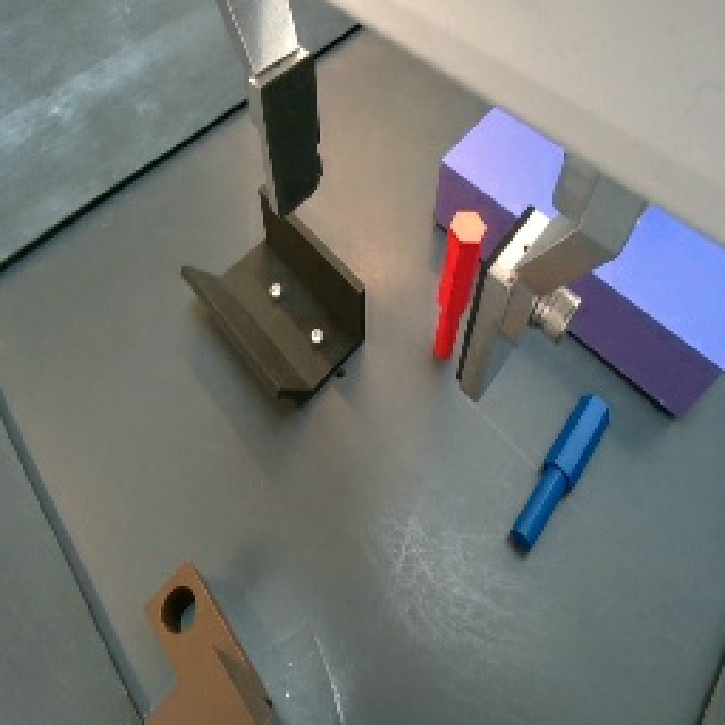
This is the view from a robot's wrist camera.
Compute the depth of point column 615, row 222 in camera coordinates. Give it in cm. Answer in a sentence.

From the lens, point column 615, row 222 is about 8.6 centimeters away.

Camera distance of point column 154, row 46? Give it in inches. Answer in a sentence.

The distance from the camera to point column 154, row 46 is 17.4 inches.

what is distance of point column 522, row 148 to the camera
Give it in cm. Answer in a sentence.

Along the camera's viewing axis, point column 522, row 148 is 37.7 centimeters out.

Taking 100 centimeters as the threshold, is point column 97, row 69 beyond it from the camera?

No.

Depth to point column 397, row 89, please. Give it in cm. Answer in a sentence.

Seen from the camera, point column 397, row 89 lies at a depth of 50.3 centimeters.

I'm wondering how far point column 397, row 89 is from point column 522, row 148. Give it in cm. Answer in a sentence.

A string stretched from point column 522, row 148 to point column 397, row 89 would measure 18.5 centimeters.

